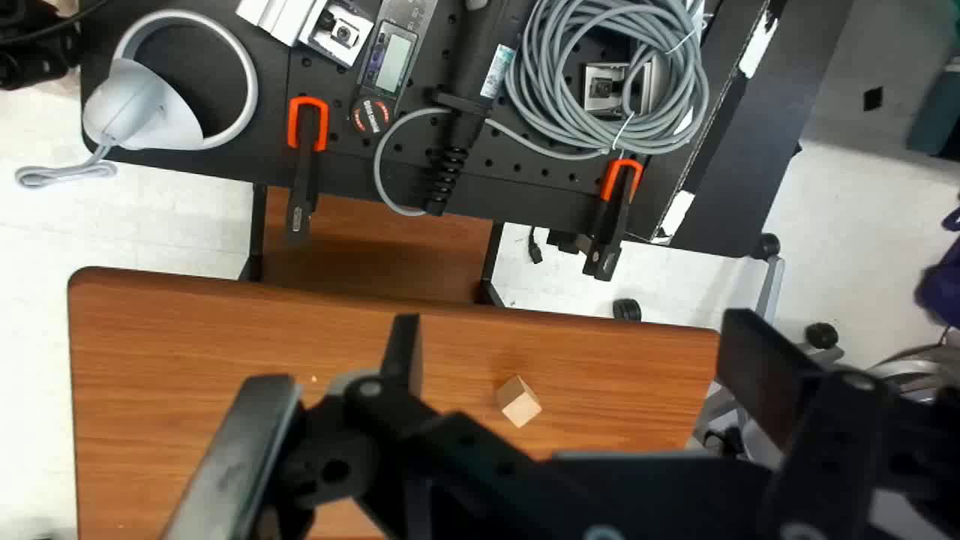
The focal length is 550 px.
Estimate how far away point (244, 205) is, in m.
1.158
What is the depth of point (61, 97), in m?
1.037
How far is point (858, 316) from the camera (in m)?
1.529
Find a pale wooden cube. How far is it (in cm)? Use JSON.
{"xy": [520, 402], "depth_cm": 51.2}
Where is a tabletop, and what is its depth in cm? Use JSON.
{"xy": [151, 376], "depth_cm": 46.5}
